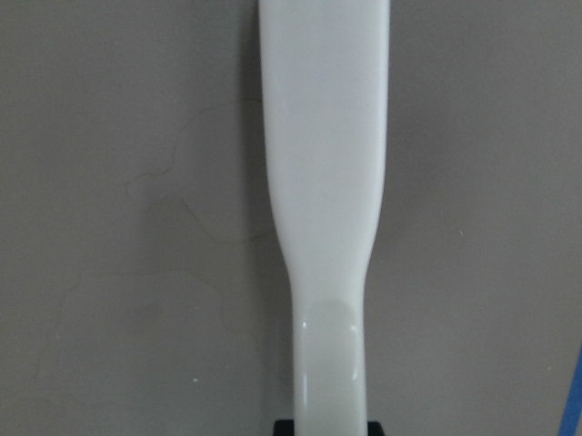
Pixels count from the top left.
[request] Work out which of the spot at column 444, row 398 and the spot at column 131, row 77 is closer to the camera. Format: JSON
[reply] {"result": "spot at column 131, row 77"}
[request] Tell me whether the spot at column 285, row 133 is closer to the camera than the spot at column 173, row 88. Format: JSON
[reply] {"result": true}
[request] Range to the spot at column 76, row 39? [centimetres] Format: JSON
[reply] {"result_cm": 18.8}
